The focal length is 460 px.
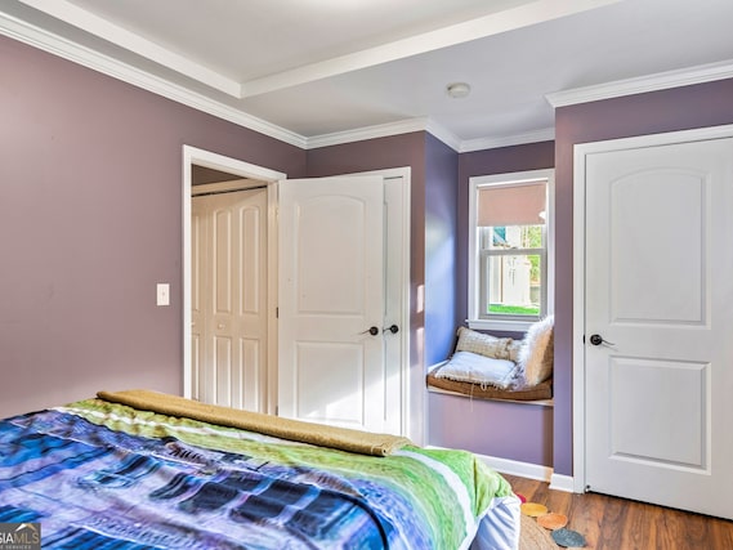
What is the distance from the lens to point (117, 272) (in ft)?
7.63

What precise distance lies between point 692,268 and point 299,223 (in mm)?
2391

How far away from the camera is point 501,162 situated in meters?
3.60

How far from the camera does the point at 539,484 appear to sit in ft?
9.06

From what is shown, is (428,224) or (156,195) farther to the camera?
(428,224)

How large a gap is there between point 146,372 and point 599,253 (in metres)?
2.58

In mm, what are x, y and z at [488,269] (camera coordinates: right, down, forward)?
(1012, -42, 3777)

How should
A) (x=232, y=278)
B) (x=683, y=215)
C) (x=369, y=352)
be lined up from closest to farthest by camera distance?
(x=683, y=215) → (x=369, y=352) → (x=232, y=278)

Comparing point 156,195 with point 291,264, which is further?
point 291,264

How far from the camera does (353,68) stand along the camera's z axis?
2.42 metres

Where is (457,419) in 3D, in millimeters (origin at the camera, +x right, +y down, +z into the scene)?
(626, 987, 3127)

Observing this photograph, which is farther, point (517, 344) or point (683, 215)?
point (517, 344)

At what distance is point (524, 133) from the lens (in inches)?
135

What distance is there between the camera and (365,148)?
339 cm

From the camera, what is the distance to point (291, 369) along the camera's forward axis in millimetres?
3310

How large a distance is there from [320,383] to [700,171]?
2.59 m

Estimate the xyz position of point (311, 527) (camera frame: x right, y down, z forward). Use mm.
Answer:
(-112, 510, 927)

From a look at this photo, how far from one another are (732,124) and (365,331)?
7.67 ft

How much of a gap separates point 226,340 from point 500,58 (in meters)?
2.88

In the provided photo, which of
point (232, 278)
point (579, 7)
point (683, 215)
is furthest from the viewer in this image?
point (232, 278)

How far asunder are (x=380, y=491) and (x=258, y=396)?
266 cm

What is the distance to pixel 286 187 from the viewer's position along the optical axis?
131 inches

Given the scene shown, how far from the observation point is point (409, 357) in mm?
3161
